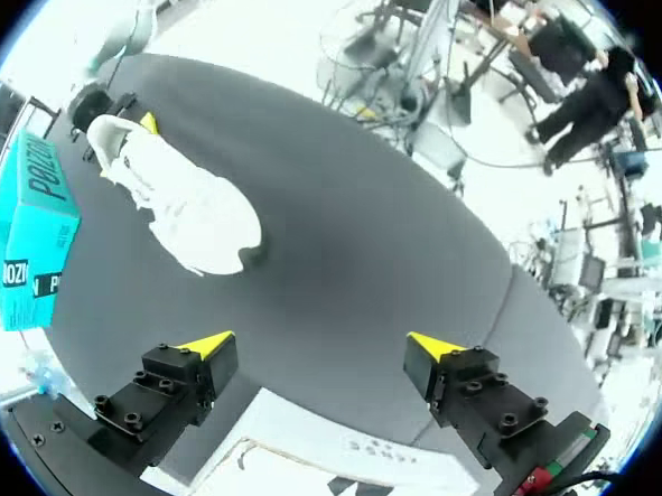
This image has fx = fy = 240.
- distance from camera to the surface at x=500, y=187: 1.178 meters
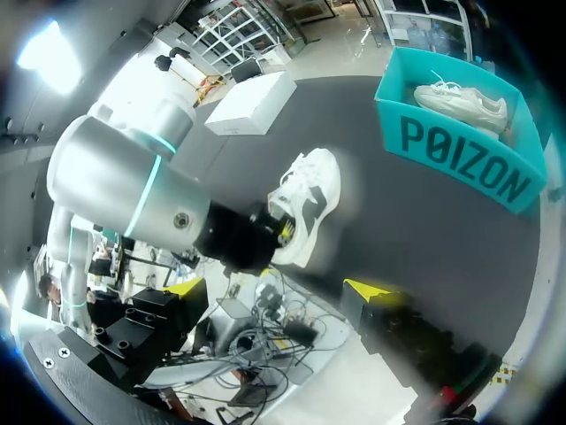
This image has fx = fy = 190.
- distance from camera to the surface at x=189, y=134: 1.194 meters
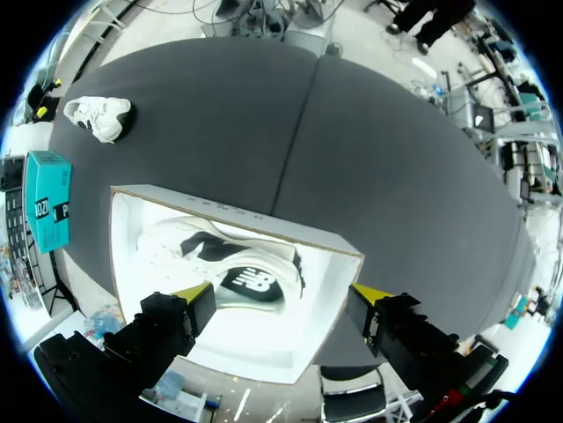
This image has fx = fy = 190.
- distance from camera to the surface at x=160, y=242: 0.240 meters
